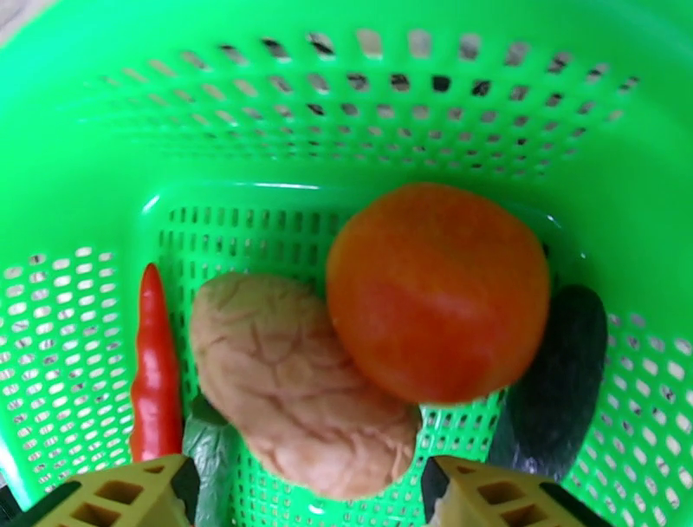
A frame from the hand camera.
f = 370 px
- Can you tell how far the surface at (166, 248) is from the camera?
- Approximately 15.4 cm.
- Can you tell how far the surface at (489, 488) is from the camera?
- Approximately 6.5 cm.
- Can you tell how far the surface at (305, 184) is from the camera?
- Approximately 13.0 cm.
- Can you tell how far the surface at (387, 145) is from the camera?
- Approximately 10.1 cm.
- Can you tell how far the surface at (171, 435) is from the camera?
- Approximately 15.3 cm.
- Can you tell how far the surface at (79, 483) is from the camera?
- Approximately 5.4 cm.
